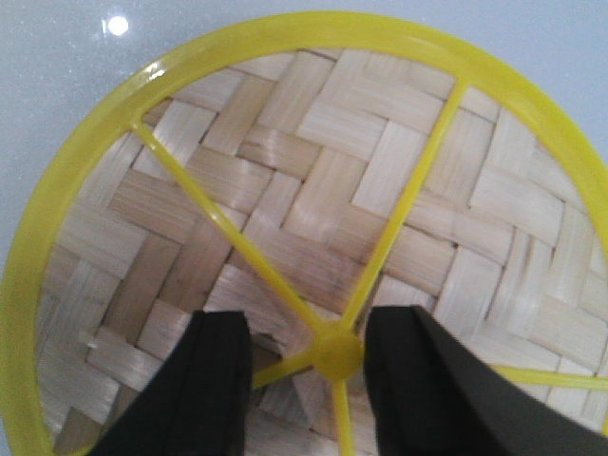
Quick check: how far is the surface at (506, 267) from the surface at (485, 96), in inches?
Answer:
That's roughly 2.3 in.
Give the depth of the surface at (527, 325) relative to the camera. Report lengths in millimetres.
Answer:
Its depth is about 148 mm.
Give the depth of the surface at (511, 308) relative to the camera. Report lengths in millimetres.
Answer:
Its depth is about 147 mm.
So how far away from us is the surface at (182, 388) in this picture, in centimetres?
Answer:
Looks like 8.4 cm.
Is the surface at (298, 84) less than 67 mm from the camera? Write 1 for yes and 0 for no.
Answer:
0
